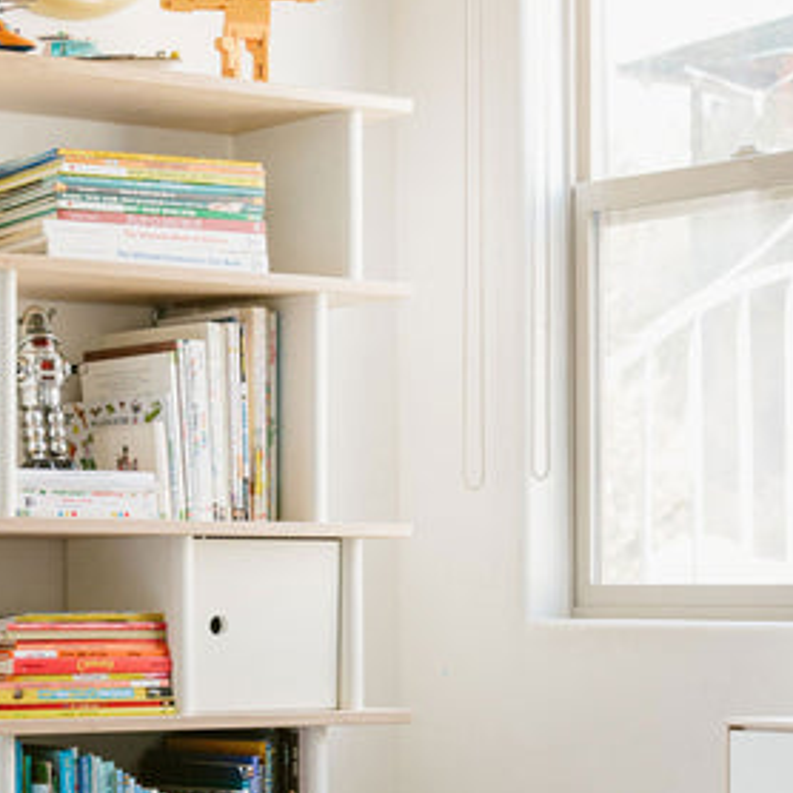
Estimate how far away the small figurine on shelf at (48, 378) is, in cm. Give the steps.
Edge pixels: (39, 309), (46, 469)
Real span ≈ 20.9 cm
Span in the image = sqrt((46 - 39)^2 + (469 - 309)^2) = 160 px
Focal length ≈ 2620 px
Depth = focal length * real span / span in the image = 2620 * 20.9 / 160 = 342.2 cm
